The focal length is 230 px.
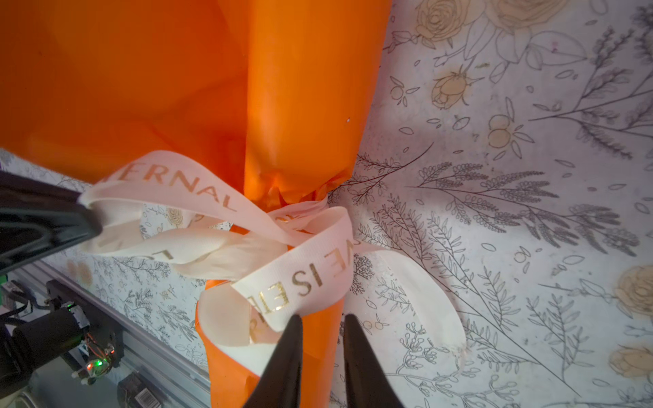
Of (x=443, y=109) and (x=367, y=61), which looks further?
(x=443, y=109)

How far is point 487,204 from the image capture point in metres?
0.138

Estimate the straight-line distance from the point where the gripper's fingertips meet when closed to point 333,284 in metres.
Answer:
0.018

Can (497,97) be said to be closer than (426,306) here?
Yes

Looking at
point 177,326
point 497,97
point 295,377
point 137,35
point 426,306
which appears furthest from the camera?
point 177,326

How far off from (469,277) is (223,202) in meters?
0.154

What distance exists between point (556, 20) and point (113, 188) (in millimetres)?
212

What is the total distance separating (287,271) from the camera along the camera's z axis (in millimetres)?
90

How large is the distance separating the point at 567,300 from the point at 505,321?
3.4 centimetres

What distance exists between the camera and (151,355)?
0.320m

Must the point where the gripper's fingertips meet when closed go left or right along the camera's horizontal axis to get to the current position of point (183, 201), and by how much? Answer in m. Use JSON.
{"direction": "left", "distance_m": 0.051}

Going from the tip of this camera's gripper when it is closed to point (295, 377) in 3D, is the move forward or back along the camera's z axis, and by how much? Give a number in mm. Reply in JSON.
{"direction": "back", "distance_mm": 21}

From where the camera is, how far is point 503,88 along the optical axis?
12.7 cm

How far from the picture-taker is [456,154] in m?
0.140

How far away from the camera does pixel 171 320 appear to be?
0.288 m

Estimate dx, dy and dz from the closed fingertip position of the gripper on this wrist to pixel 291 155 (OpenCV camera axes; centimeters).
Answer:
(-1.5, -7.1, 2.0)

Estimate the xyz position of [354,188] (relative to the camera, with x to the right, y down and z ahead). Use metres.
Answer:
(0.023, -0.007, 0.169)

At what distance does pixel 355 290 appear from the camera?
7.17 inches

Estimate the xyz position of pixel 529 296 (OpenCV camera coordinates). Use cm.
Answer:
(12.5, 5.5, 13.8)

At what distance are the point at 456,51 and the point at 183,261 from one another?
0.179 m

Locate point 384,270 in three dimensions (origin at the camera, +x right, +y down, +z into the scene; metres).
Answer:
(0.046, 0.050, 0.170)

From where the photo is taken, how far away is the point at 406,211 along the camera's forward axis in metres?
0.157

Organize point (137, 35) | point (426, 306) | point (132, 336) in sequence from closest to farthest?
point (137, 35)
point (426, 306)
point (132, 336)

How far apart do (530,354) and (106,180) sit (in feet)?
0.784

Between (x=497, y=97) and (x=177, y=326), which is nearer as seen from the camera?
(x=497, y=97)

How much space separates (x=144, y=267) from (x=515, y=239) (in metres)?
0.382

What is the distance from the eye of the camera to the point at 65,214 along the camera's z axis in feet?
0.271
